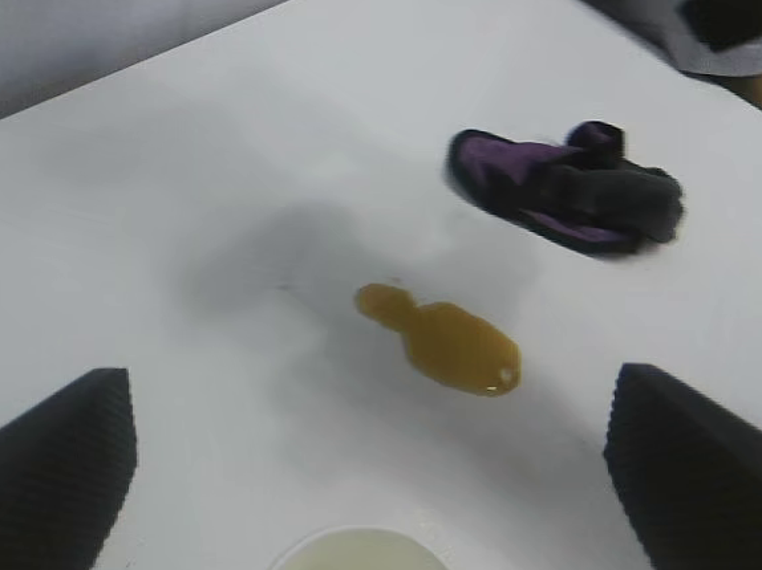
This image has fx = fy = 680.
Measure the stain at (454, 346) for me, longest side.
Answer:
About 3.6 inches, I think.
